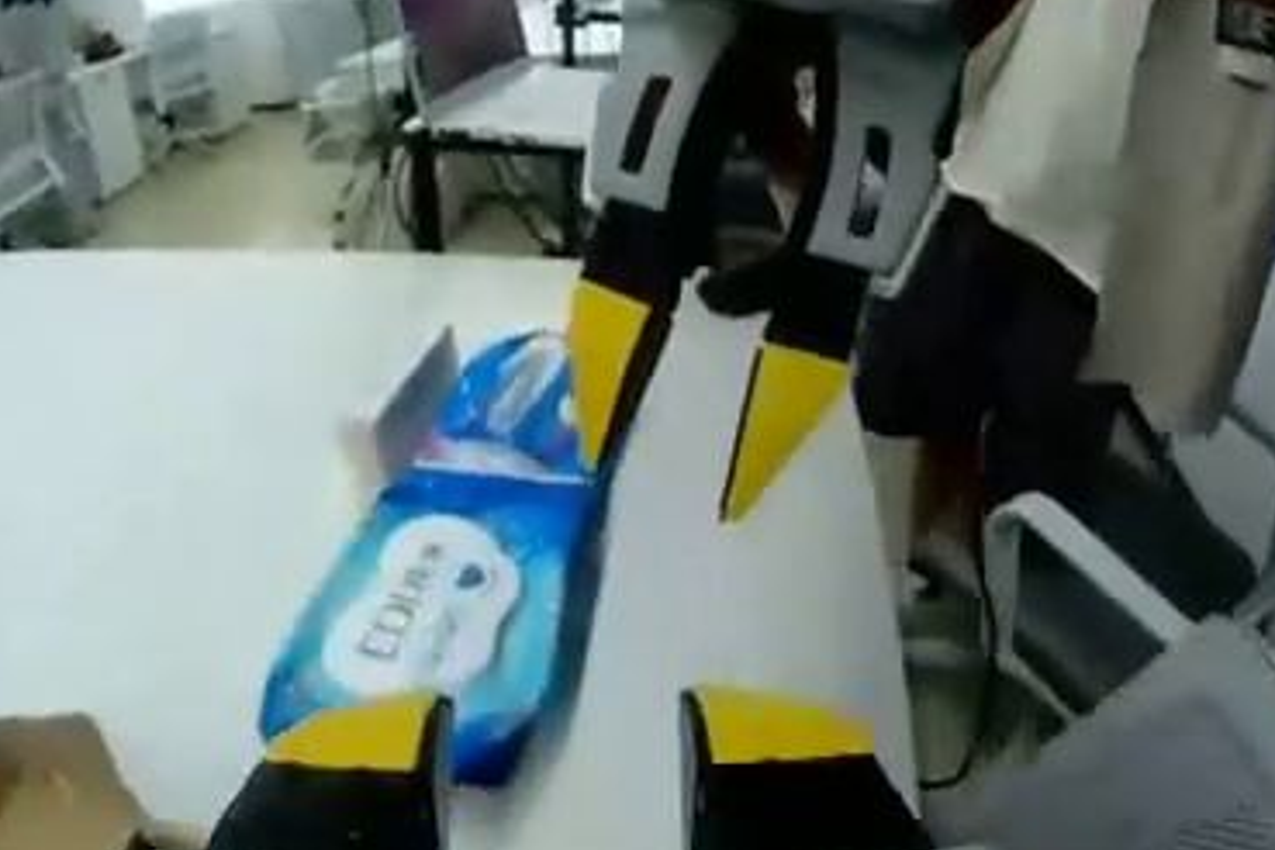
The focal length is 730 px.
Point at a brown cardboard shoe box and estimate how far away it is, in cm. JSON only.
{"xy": [25, 817], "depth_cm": 21.2}
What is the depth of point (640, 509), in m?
0.425
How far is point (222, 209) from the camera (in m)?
3.050
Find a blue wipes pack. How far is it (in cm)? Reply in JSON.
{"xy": [461, 592], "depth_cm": 32.5}
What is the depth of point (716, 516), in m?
0.417
